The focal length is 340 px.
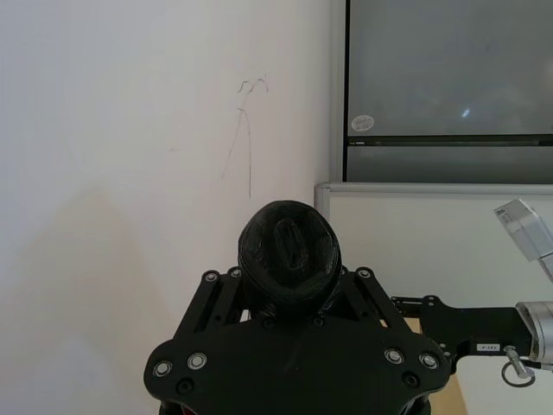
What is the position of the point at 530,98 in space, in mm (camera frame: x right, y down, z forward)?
(798, -327, 1067)

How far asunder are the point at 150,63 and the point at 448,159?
3.695ft

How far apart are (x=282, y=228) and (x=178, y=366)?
63 mm

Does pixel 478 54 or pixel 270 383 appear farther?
pixel 478 54

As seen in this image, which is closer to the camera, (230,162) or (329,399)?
(329,399)

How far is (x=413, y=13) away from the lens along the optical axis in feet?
3.537

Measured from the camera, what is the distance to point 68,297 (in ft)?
0.663

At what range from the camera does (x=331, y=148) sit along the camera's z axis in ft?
3.818

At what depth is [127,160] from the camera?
0.237m

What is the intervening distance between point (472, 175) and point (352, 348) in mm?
1226

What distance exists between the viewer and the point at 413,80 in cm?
111.3

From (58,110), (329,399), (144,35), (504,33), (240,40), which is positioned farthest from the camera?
(504,33)

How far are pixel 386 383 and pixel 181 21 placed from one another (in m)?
0.294

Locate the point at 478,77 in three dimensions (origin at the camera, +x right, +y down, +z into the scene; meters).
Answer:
(0.641, -0.400, 1.080)

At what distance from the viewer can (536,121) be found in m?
1.078

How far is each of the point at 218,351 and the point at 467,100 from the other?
48.72 inches

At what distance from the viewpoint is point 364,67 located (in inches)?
44.54

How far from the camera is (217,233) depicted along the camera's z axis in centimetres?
38.4

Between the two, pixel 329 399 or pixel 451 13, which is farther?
pixel 451 13

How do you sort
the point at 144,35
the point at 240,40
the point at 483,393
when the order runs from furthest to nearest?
the point at 483,393
the point at 240,40
the point at 144,35

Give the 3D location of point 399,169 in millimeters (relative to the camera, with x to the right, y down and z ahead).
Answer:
(424, -113, 1185)

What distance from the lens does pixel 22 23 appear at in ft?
0.523

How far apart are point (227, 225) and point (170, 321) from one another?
0.437ft
